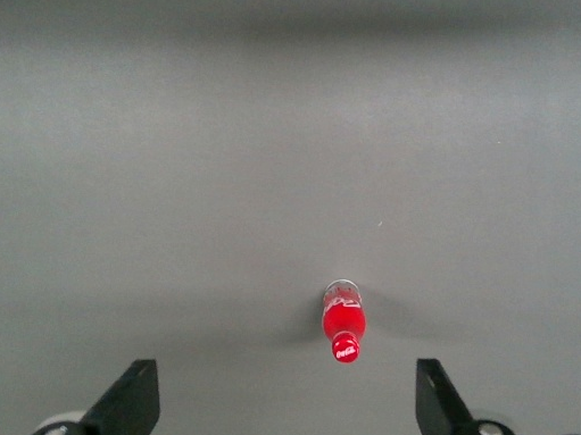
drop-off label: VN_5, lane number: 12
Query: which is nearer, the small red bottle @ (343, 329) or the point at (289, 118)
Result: The small red bottle @ (343, 329) is nearer.
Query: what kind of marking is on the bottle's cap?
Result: white lettering
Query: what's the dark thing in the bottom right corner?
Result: a black gripper finger
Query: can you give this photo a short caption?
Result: toy-like soda bottle between gripper fingers
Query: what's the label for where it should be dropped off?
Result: the drop-off label is VN_5.
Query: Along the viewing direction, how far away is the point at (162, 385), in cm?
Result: The depth is 68.9 cm.
